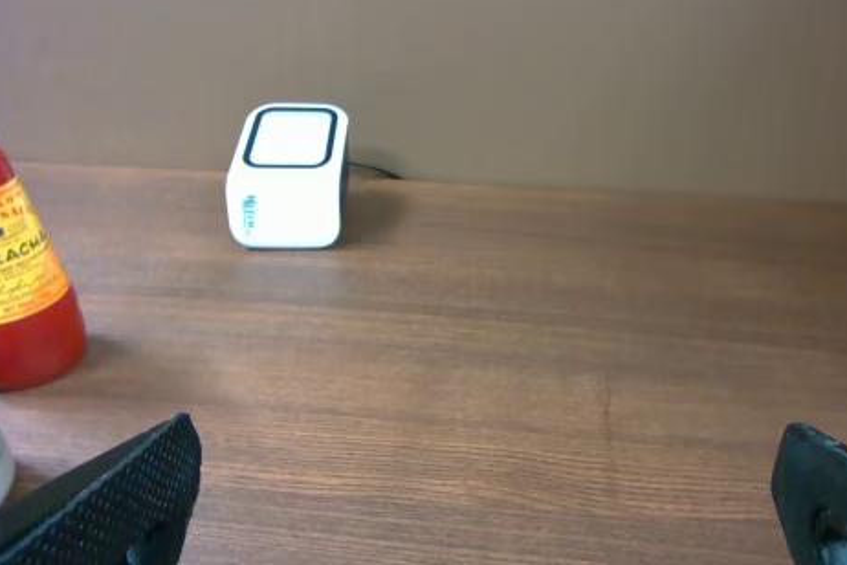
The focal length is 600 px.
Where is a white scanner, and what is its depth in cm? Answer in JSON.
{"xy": [286, 171], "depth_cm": 47.9}
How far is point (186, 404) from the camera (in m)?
0.335
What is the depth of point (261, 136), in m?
0.508
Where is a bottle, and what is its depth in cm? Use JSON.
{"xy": [6, 298], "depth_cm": 31.3}
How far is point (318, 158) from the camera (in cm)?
49.3
